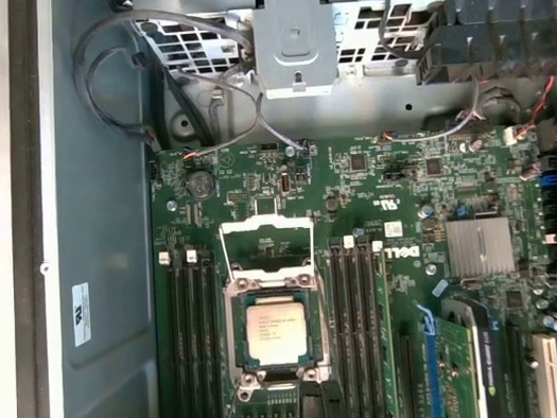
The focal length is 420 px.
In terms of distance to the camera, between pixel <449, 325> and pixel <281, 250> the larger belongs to pixel <281, 250>.
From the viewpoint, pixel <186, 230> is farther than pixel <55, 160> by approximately 14.5 cm.
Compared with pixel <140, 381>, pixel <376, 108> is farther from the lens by 5.5 cm.
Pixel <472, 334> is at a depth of 24.7 cm.
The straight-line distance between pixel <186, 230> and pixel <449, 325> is 20.2 cm.
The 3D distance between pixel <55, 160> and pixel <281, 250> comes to 18.0 cm.
